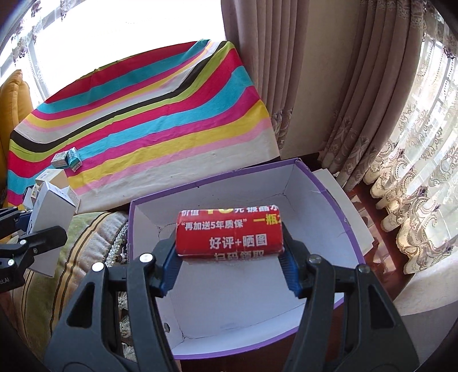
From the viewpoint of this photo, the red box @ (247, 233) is 85 mm away.
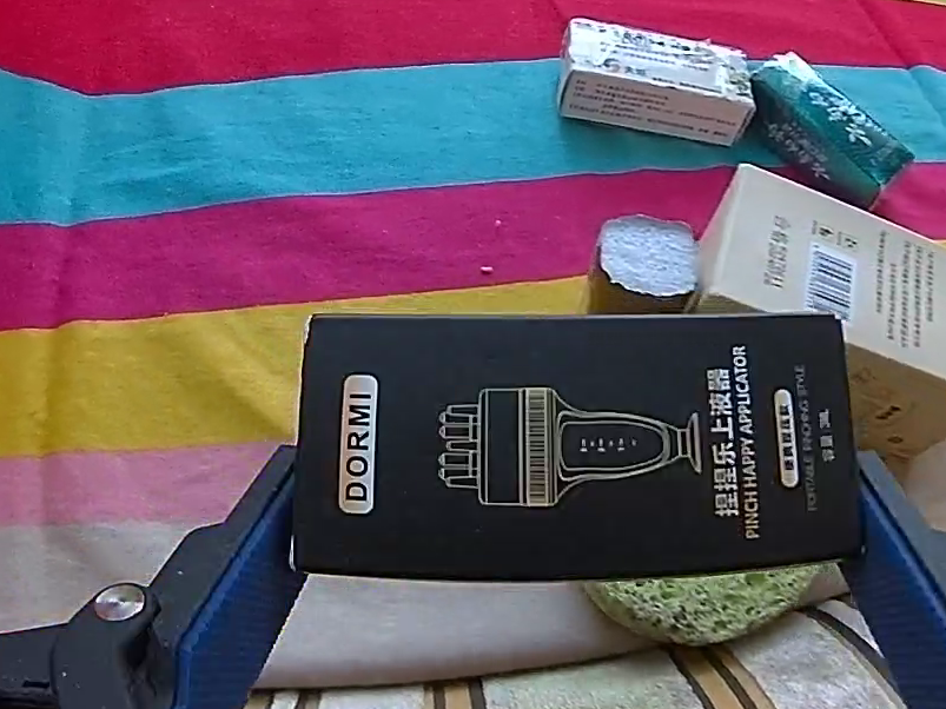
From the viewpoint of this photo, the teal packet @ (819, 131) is 265 mm away.
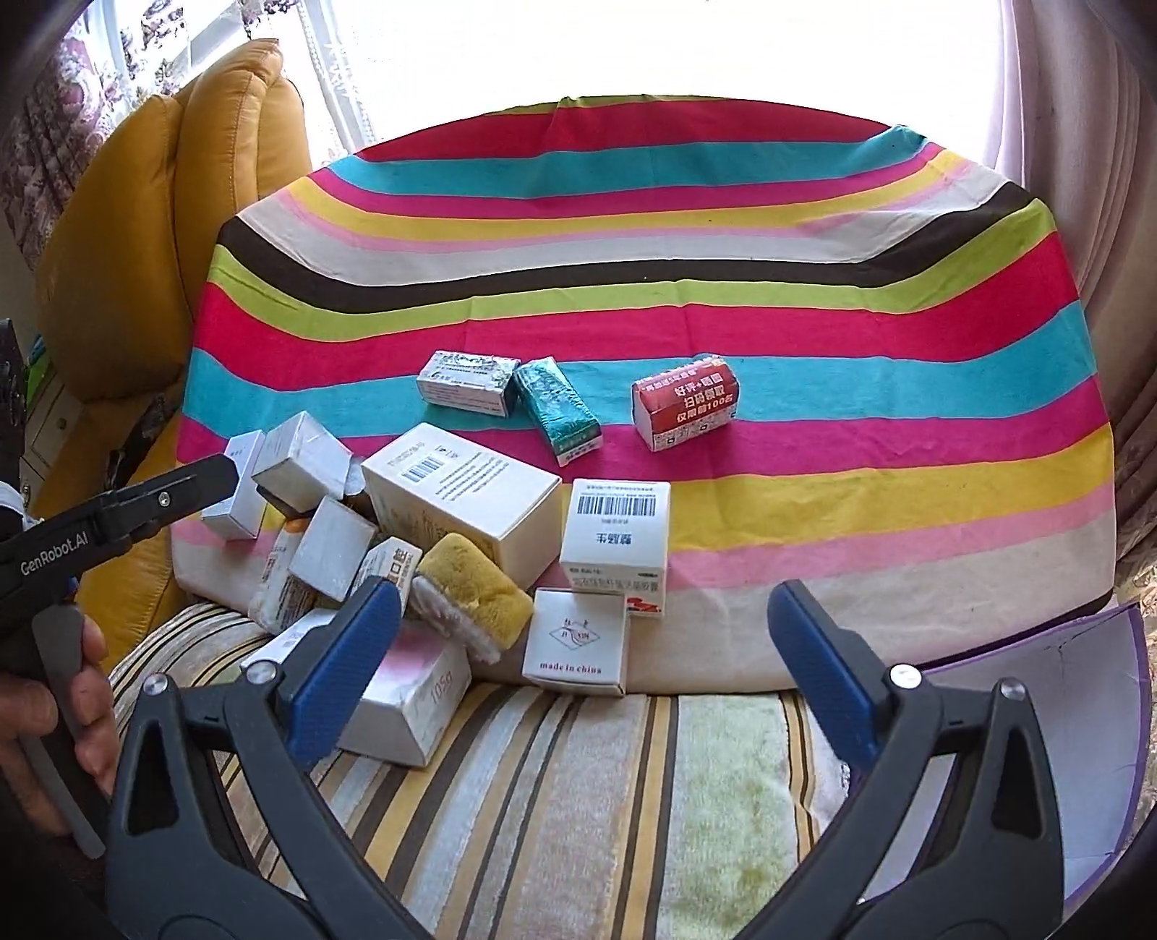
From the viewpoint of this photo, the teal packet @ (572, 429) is 256 mm away.
